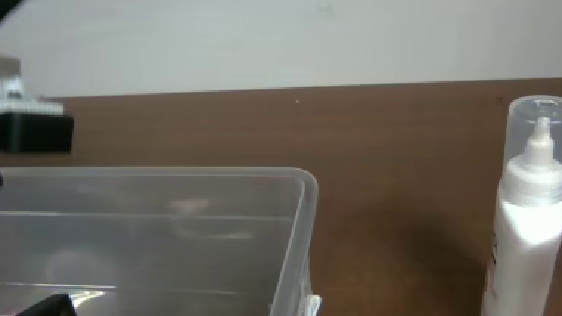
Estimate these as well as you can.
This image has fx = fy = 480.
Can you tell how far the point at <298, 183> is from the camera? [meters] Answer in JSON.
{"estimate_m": 0.274}
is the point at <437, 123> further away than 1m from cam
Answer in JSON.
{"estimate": false}
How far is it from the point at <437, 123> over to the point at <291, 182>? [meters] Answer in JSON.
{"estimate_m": 0.288}
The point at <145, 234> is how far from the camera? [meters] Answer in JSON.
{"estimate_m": 0.325}
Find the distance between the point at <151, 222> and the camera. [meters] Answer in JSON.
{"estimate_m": 0.316}
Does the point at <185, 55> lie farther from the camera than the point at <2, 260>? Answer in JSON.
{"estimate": true}
